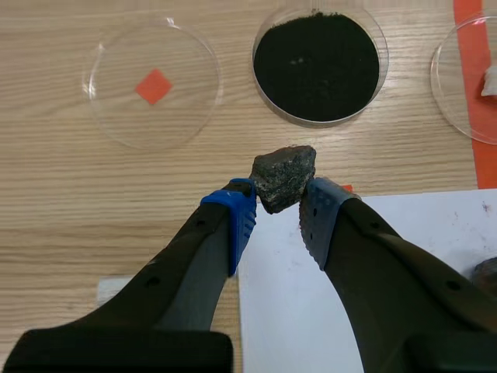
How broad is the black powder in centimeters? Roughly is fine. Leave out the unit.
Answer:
8
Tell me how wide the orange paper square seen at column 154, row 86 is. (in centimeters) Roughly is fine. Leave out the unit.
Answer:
2
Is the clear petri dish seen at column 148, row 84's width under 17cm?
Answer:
yep
